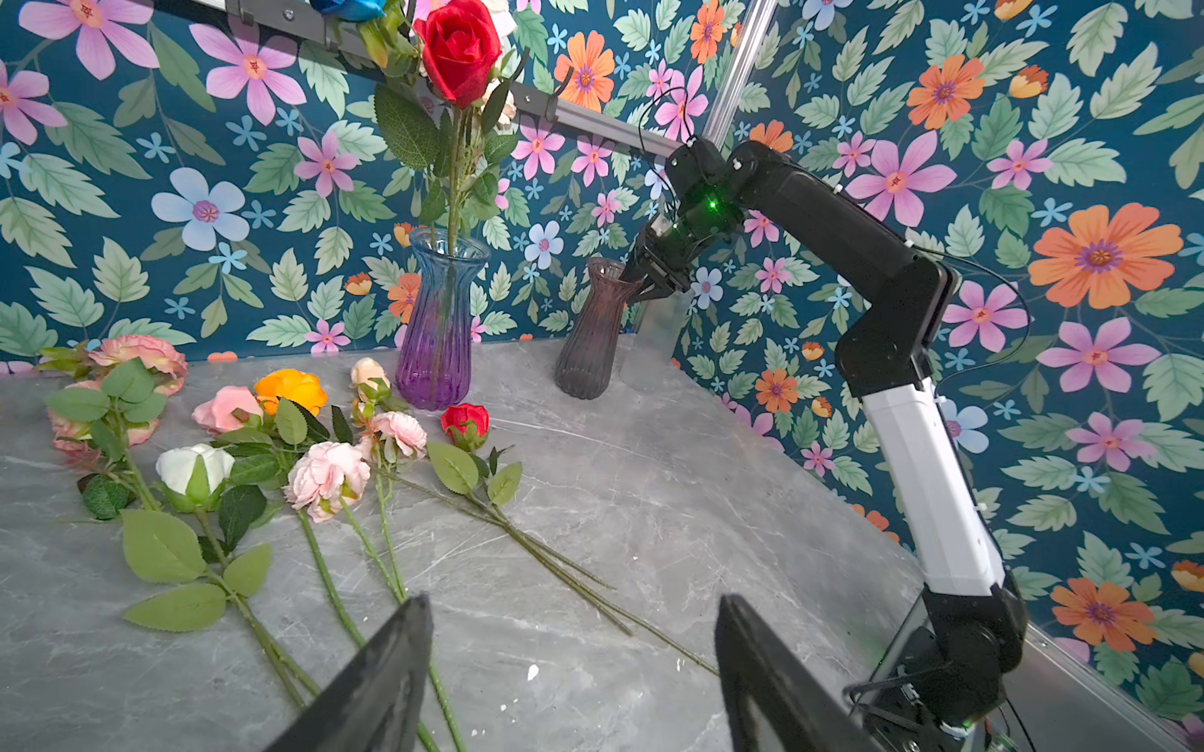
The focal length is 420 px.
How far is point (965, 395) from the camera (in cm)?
64.9
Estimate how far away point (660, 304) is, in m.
0.794
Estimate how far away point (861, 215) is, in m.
0.420
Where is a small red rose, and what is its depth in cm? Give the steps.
Position in the image: (461, 45)
Edges: (424, 65), (499, 40)
Size in the image = sqrt((499 - 424)^2 + (65 - 40)^2) = 79 px
Physical size ≈ 5.3 cm
Depth = focal length * physical size / size in the image = 420 * 5.3 / 79 = 28.2 cm
